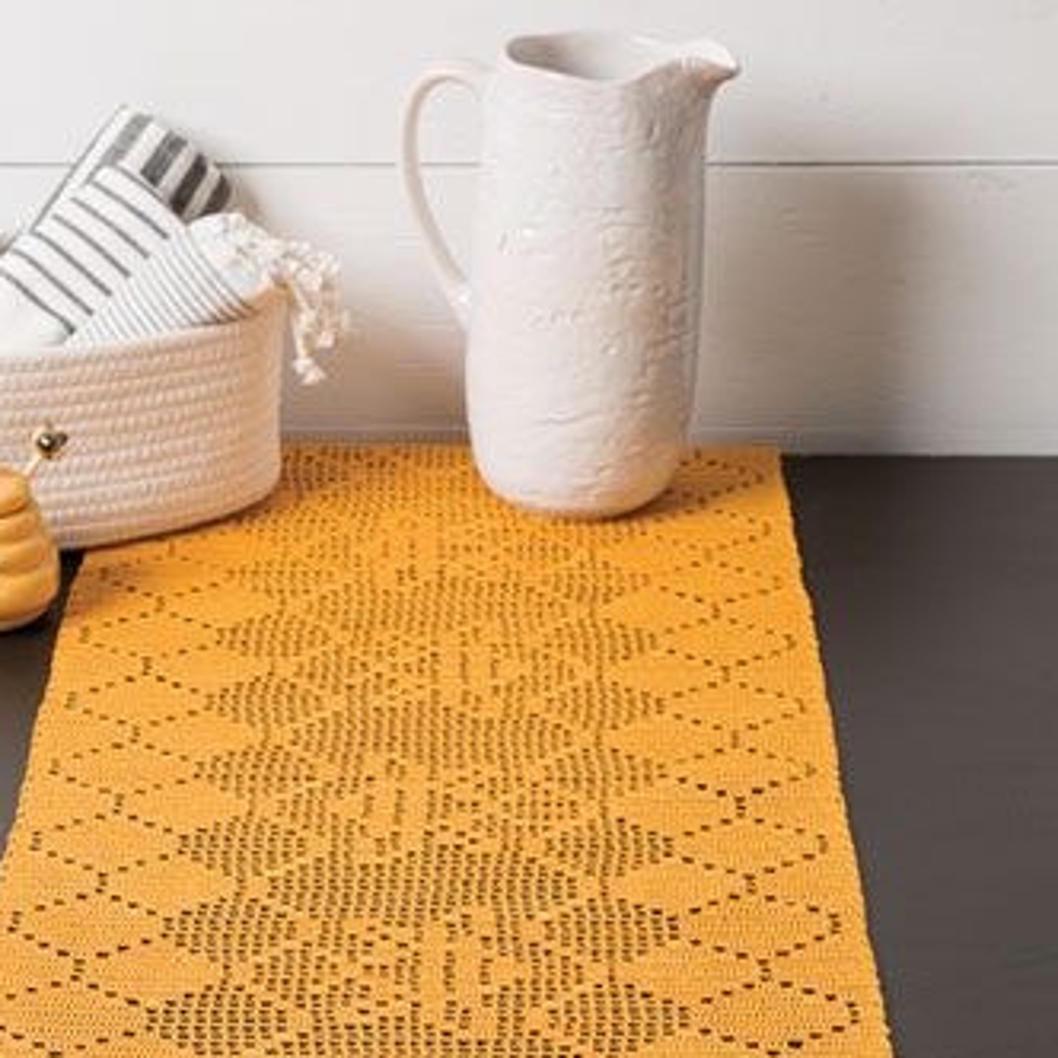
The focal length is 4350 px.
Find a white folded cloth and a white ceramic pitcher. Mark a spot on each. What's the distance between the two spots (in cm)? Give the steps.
White folded cloth: at (224, 288), depth ≈ 232.6 cm
White ceramic pitcher: at (581, 262), depth ≈ 231.6 cm
Gap across the image ≈ 19.1 cm
Depth gap = 232.6 - 231.6 = 1.0 cm
Straight-line distance = sqrt(gap across the image^2 + depth gap^2) = sqrt(19.1^2 + 1.0^2) = 19.1 cm
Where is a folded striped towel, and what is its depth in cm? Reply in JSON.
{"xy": [87, 237], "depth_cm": 239.0}
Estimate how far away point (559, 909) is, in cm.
204.9
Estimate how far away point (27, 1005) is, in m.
1.98
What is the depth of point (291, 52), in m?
2.45
